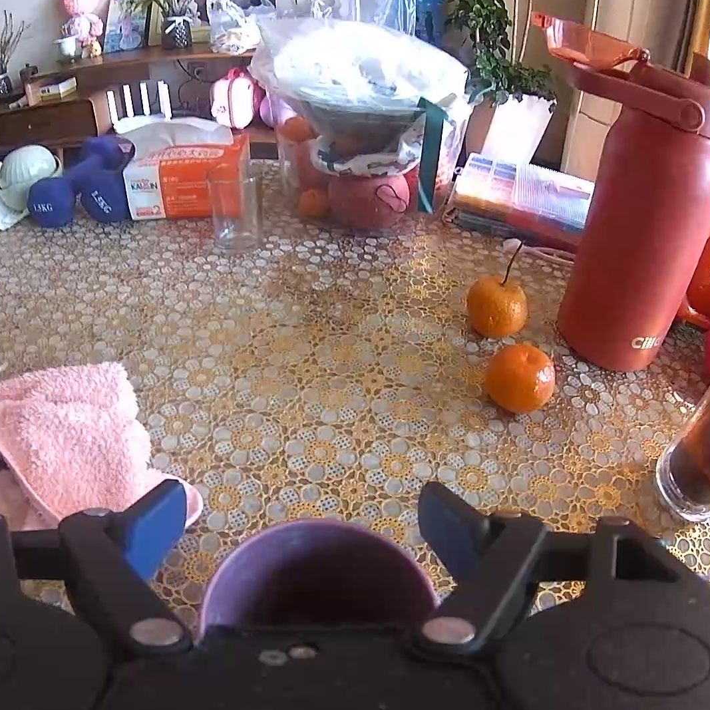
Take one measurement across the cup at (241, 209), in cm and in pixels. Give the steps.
True span ≈ 4.7 cm
Endpoints: (211, 209), (261, 209)
Apparent span = 261 - 211 = 50 px
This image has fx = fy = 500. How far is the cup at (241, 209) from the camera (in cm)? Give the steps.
Distance = focal length × true span / apparent span = 500 × 4.7 / 50 = 47.0 cm
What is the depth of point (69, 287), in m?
0.45
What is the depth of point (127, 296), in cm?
43.2
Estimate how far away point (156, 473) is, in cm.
28.2
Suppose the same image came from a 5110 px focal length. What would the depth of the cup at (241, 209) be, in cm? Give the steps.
Distance = focal length × true span / apparent span = 5110 × 4.7 / 50 = 480.3 cm
